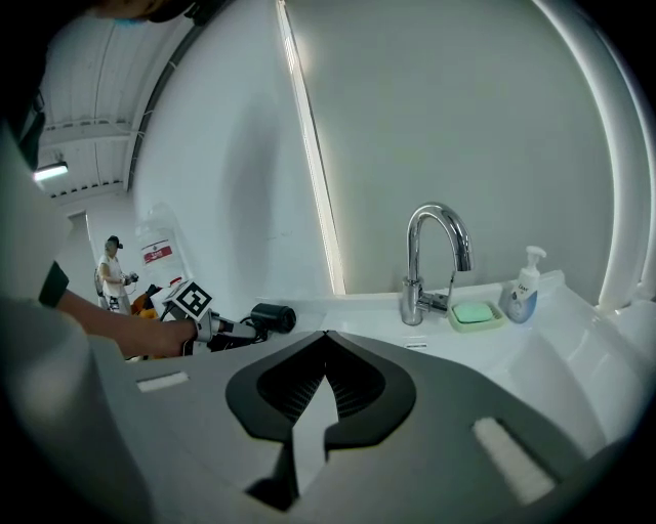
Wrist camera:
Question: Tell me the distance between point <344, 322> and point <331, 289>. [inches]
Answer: As the crow flies, point <344, 322> to point <331, 289> is 6in.

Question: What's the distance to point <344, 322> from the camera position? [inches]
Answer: Seen from the camera, point <344, 322> lies at a depth of 15in.

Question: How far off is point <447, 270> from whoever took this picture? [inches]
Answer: By my estimate, point <447, 270> is 17in from the camera.

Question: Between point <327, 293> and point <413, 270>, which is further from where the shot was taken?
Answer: Of point <413, 270> and point <327, 293>, the one with the larger depth is point <327, 293>.

